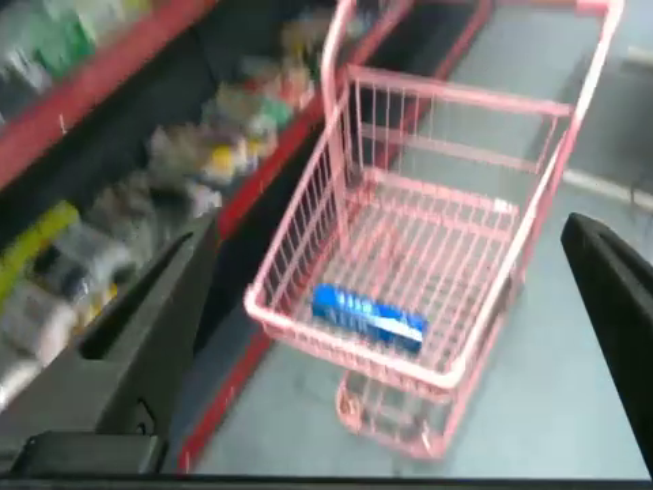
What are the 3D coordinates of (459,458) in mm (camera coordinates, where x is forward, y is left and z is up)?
(1134, -340, -549)

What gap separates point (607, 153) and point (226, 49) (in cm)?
130.6

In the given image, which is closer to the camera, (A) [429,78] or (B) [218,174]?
(B) [218,174]

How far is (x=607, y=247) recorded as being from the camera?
110 millimetres

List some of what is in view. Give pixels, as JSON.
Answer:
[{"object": "pink wire cart", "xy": [457, 94]}, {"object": "single blue box", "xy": [367, 316]}]

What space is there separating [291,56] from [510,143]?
0.868 metres

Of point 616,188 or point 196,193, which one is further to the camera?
point 616,188

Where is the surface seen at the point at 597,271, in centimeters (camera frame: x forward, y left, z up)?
(10.9, -6.8, -0.7)

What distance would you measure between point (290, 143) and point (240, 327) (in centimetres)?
54.9

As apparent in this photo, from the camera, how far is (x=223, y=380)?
49.39 inches

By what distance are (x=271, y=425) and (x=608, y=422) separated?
2.948 feet

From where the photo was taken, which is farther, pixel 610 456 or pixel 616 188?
pixel 616 188

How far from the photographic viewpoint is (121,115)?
1.060 meters

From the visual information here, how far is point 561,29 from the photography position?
6.151 feet

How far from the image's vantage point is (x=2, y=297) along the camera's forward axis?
3.129ft

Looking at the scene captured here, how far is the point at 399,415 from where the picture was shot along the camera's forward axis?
3.955 ft

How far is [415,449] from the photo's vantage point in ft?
3.806

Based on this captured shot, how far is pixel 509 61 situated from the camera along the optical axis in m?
1.821
